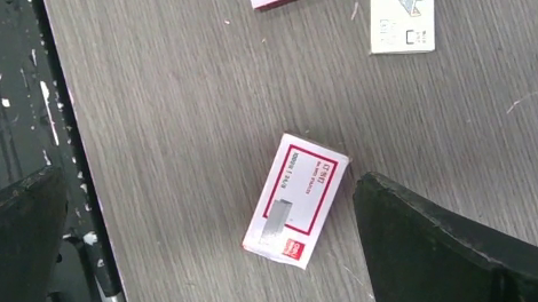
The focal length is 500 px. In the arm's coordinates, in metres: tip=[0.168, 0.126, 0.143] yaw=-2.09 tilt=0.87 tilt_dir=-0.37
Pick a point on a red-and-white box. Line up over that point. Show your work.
Red-and-white box: at (307, 173)
Spot straight below the gripper: (253, 149)
Gap right in the picture: about 0.030 m
Gap up in the picture: about -0.012 m
Picture right, in the arm's axes = (cos(yaw), sin(yaw)) = (cos(-2.09), sin(-2.09)) = (-0.496, -0.868)
Picture up, in the arm's axes = (-sin(yaw), cos(yaw)) = (0.868, -0.496)
Move = gap right * picture right + gap up * picture up = 0.030 * (-0.496, -0.868) + (-0.012) * (0.868, -0.496) = (-0.025, -0.020) m
Goal = tip + move = (0.168, 0.126) + (-0.025, -0.020) = (0.143, 0.106) m
Distance to move = sqrt((-0.025)^2 + (-0.020)^2) = 0.032 m
Lined up before moving (within 0.02 m)? 0.032 >= 0.02, so no
